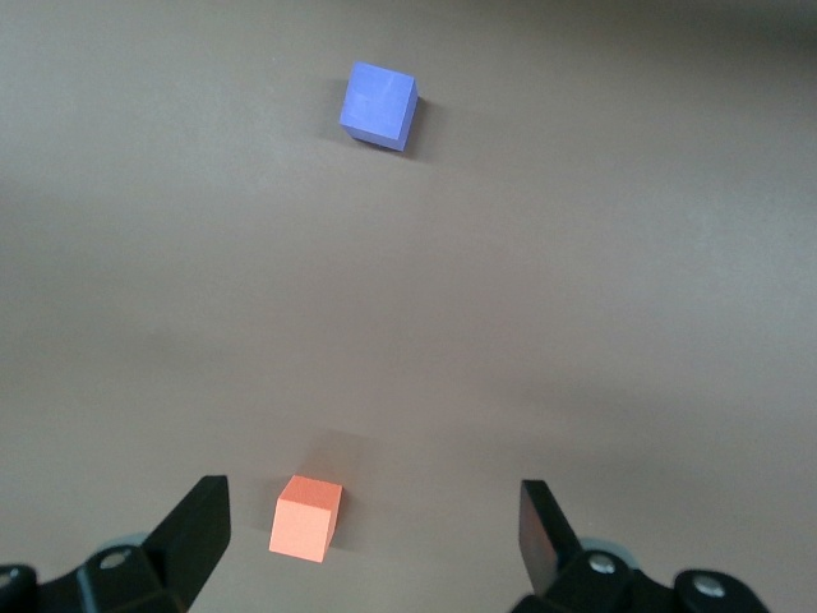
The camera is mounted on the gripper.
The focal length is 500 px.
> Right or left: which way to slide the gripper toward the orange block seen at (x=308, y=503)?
left
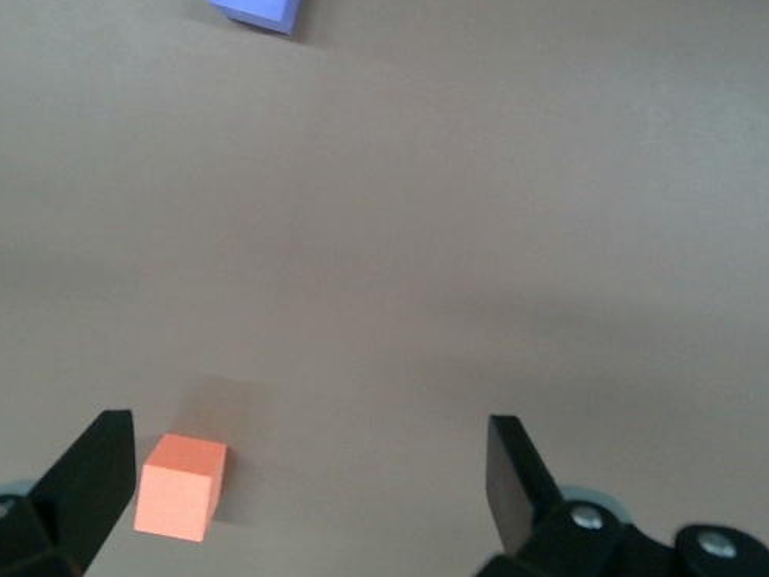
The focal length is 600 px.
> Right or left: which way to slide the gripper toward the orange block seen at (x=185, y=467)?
left
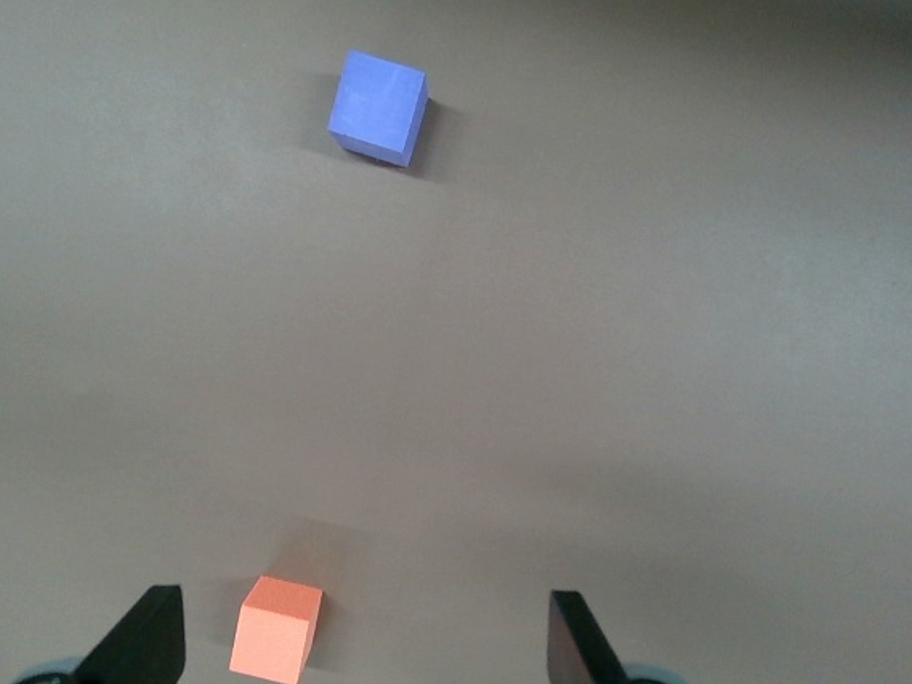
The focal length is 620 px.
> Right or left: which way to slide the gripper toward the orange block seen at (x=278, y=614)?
left
